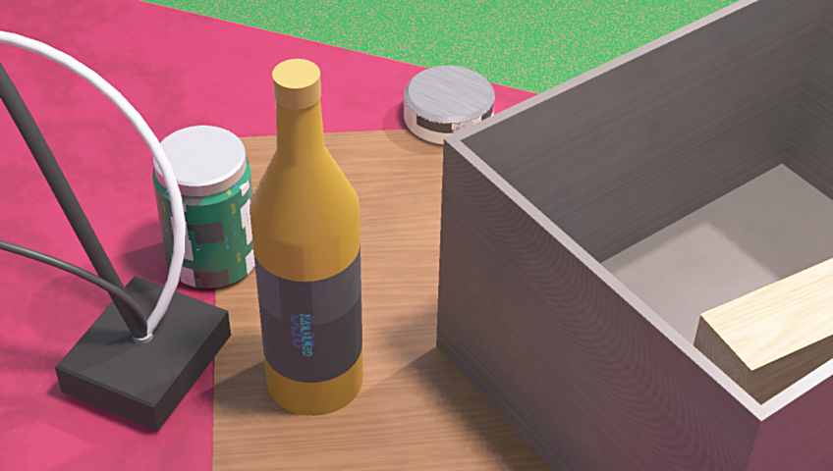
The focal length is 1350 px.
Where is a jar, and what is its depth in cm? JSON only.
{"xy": [208, 205], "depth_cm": 106.0}
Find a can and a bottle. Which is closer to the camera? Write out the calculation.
Can: pixel (446, 102), depth ≈ 125.7 cm
Bottle: pixel (306, 257), depth ≈ 91.7 cm
Depths: 91.7 < 125.7
Closer to the camera: bottle
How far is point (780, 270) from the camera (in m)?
1.153
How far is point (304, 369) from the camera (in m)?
1.000
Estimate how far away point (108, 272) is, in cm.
99.2
